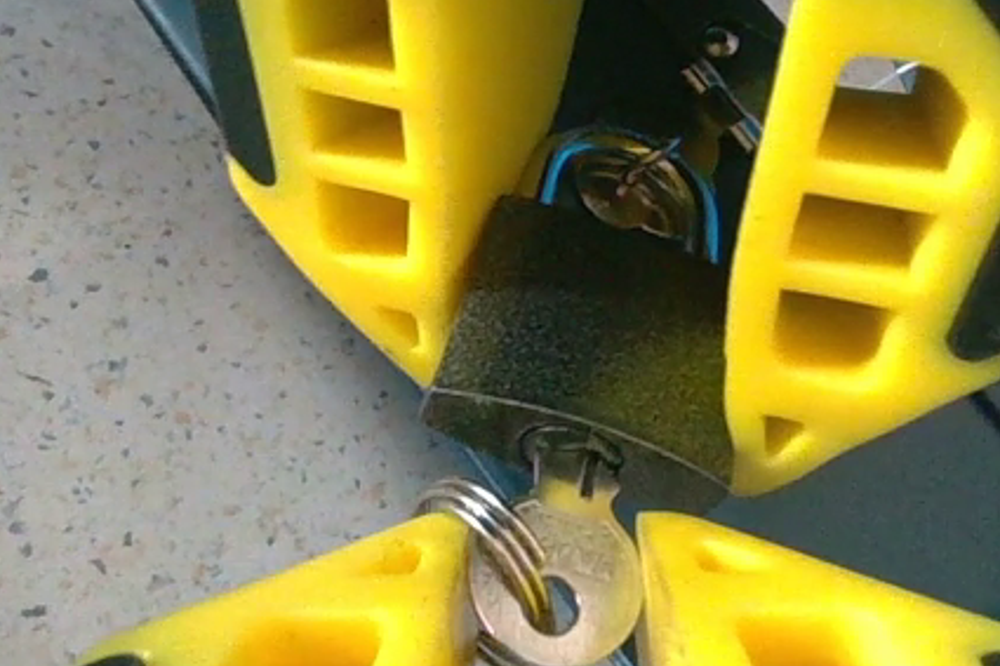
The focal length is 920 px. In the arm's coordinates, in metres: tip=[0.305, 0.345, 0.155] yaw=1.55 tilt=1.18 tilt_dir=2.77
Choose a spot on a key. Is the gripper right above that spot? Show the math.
Key: at (580, 587)
Going straight down, the gripper lands at: (556, 558)
Error right in the image ≈ -0.001 m
Error up in the image ≈ -0.004 m
Image right, in the arm's axes = (cos(yaw), sin(yaw)) = (cos(1.55), sin(1.55)) = (0.021, 1.000)
Image up, in the arm's axes = (-sin(yaw), cos(yaw)) = (-1.000, 0.021)
Move = error right · image right + error up · image up = -0.001 · (0.021, 1.000) + (-0.004) · (-1.000, 0.021) = (0.004, -0.001) m
New position = tip + move = (0.305, 0.345) + (0.004, -0.001) = (0.309, 0.344) m
Distance to move = √(0.004² + (-0.001)²) = 0.004 m
Lined up (within 0.02 m)? 0.004 < 0.02, so yes
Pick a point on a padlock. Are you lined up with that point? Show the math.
Padlock: at (575, 328)
Going straight down, the gripper lands at: (556, 558)
Error right in the image ≈ -0.007 m (as if seen from straight overhead; perspective puts the point's pixel right of the landing spot)
Error up in the image ≈ 0.019 m
Image right, in the arm's axes = (cos(yaw), sin(yaw)) = (cos(1.55), sin(1.55)) = (0.021, 1.000)
Image up, in the arm's axes = (-sin(yaw), cos(yaw)) = (-1.000, 0.021)
Move = error right · image right + error up · image up = -0.007 · (0.021, 1.000) + 0.019 · (-1.000, 0.021) = (-0.019, -0.007) m
New position = tip + move = (0.305, 0.345) + (-0.019, -0.007) = (0.286, 0.338) m
Distance to move = √((-0.019)² + (-0.007)²) = 0.02025 m
Lined up (within 0.02 m)? 0.02025 ≥ 0.02, so no
